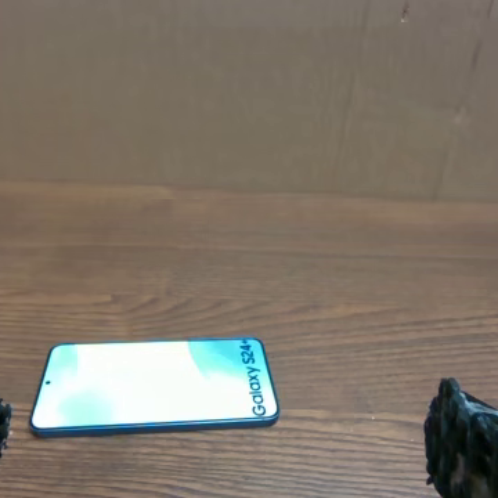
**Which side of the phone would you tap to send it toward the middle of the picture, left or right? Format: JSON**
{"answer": "left"}

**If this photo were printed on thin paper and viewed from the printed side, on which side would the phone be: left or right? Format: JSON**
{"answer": "left"}

